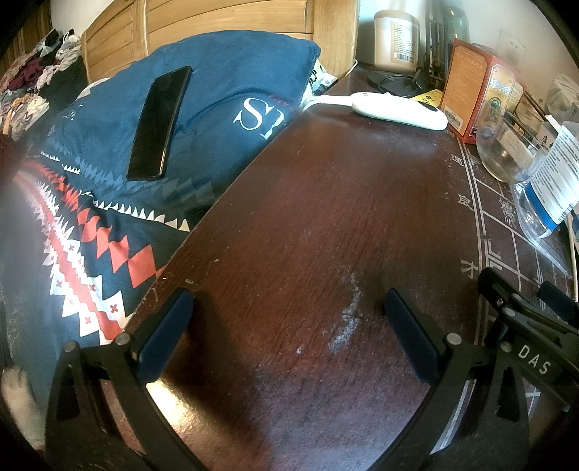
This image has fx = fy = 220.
(1) Please tell me the depth of the dark red-brown round table at (325, 202) as seen from the camera. Measure in mm. Tell me briefly.
Solution: Roughly 184 mm from the viewpoint.
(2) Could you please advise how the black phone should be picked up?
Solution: Gently by its edges, without pressing the screen.
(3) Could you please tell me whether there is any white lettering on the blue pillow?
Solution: Yes, the blue pillow has a white letter design on it.
(4) If I'm looking through this camera, how far away is the black phone at (159, 124), in mm? Tell me briefly.
Solution: Close to 353 mm.
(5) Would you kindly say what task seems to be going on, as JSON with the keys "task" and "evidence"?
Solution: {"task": "unclear", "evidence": "the gripper is open over a bare part of the table and holds nothing"}
